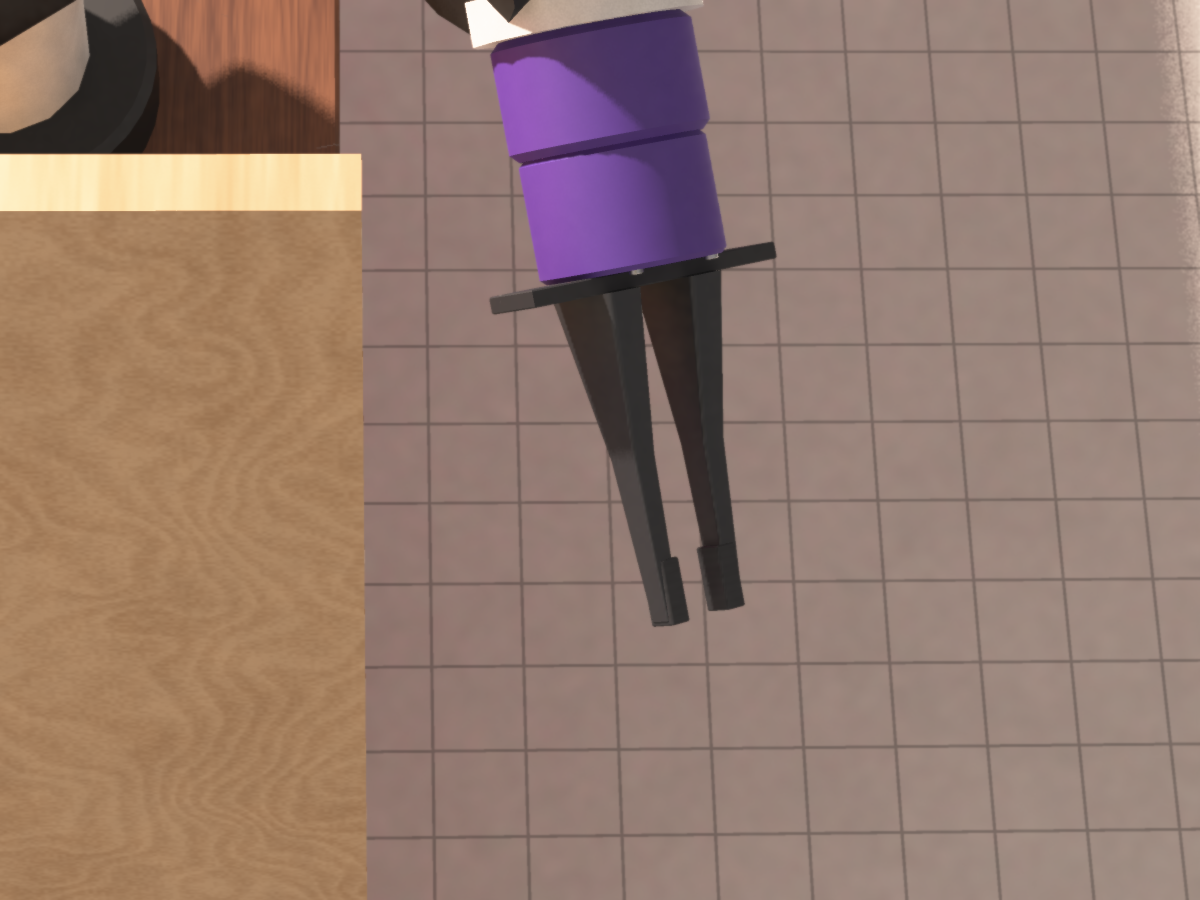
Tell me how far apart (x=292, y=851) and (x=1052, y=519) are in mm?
942

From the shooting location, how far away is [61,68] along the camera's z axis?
1.672m

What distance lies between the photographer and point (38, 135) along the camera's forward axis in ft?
5.531

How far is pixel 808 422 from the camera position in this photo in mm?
2520

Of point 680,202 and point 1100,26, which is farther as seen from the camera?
point 1100,26

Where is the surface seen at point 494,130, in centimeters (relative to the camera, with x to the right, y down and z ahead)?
(-6.8, -20.7, 261.1)

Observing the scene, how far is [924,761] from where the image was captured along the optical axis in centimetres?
241.5

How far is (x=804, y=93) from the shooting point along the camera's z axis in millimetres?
2636

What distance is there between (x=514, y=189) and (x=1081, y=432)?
1.294ft

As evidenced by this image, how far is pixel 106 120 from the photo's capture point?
169.1 cm

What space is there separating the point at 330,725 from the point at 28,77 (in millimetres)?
311

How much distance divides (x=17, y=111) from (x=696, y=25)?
1.038 m

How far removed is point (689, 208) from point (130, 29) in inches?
17.52

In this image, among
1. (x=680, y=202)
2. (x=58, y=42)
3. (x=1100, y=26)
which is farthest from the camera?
(x=1100, y=26)

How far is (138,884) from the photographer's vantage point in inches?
66.19

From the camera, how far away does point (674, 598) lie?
1.363m

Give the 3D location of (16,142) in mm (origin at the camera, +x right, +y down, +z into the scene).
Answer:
(-243, -128, 1684)

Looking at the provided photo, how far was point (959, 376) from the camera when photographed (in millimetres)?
2541

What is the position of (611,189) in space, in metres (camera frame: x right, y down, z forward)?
(0.004, -0.086, 1.336)

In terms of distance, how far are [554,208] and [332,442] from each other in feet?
0.353

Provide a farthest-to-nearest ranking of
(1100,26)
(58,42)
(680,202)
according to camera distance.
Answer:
(1100,26)
(58,42)
(680,202)
